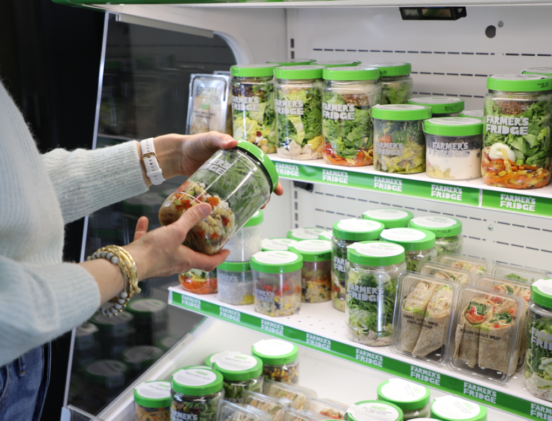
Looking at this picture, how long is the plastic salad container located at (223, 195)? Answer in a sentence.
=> From one end to the other, the plastic salad container located at (223, 195) is roughly 15.0 centimetres.
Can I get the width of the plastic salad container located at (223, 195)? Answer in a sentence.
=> Side to side, the width of the plastic salad container located at (223, 195) is about 8.9 centimetres.
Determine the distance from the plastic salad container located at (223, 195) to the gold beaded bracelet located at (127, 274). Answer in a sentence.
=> The distance separating the plastic salad container located at (223, 195) and the gold beaded bracelet located at (127, 274) is roughly 16.3 centimetres.
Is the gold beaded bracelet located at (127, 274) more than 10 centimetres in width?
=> no
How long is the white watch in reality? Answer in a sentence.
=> The length of the white watch is about 7.0 centimetres.
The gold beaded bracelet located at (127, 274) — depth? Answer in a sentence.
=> The depth of the gold beaded bracelet located at (127, 274) is 97.3 centimetres.
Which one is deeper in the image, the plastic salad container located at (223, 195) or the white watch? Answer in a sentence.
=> Between the white watch and the plastic salad container located at (223, 195), the object deeper in the scene is the white watch.
